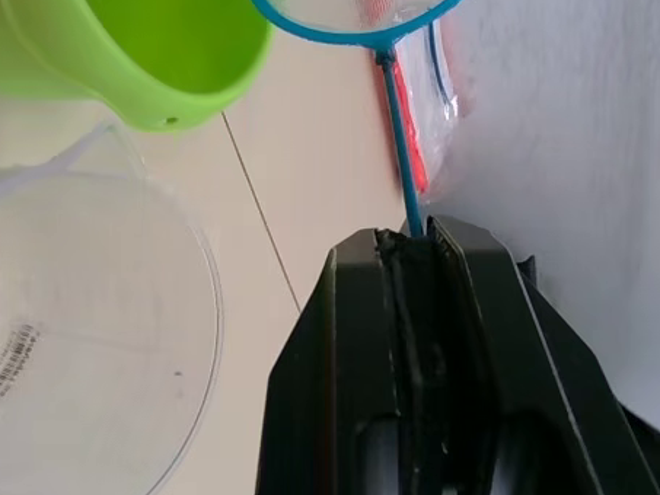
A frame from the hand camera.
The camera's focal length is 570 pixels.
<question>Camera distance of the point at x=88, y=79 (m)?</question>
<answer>0.169</answer>
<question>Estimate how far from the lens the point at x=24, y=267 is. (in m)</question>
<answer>0.224</answer>
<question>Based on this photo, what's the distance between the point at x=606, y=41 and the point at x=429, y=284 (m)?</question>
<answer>0.692</answer>
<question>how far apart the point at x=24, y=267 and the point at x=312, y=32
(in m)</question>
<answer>0.142</answer>
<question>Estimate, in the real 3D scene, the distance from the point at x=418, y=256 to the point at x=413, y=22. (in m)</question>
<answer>0.111</answer>
